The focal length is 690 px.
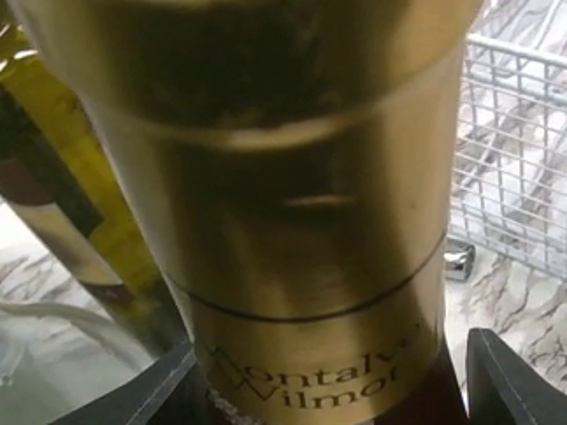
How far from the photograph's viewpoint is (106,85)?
0.071 metres

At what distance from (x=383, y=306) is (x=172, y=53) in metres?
0.044

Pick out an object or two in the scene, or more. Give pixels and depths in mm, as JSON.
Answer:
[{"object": "wine bottle", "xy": [285, 127], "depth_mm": 70}]

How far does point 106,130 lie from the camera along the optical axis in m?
0.078

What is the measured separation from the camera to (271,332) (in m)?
0.092

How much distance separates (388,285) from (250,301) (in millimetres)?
18

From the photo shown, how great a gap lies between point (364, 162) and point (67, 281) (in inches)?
17.47

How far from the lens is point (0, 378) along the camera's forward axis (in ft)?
0.982

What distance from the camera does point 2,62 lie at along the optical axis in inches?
10.88

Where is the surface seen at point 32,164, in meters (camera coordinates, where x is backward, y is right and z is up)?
(-0.297, -0.101, 0.019)

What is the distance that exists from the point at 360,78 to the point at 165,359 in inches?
2.96

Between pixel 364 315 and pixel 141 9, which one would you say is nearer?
pixel 141 9

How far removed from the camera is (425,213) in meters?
0.086

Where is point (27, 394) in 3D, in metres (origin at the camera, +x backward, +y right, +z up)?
(-0.318, -0.113, -0.081)

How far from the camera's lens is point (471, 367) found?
129 mm

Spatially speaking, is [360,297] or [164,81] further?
[360,297]

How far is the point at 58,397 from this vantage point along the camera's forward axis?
0.339 m

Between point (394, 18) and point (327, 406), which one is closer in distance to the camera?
point (394, 18)
